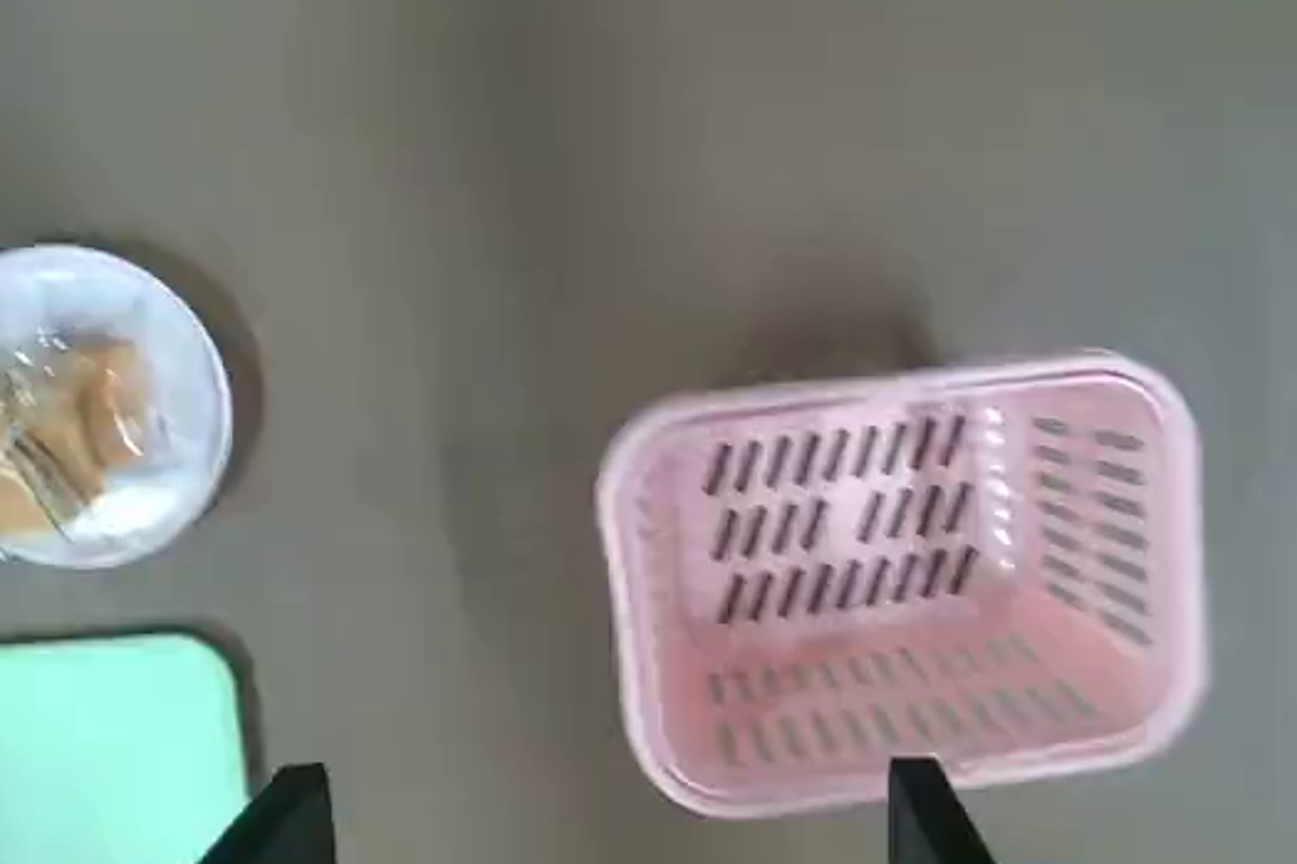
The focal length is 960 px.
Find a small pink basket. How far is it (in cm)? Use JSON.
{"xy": [924, 563], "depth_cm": 59.8}
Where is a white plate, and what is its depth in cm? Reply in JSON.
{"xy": [21, 295], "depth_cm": 55.3}
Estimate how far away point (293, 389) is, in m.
0.574
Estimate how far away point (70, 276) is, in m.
0.550
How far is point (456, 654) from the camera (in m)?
0.596
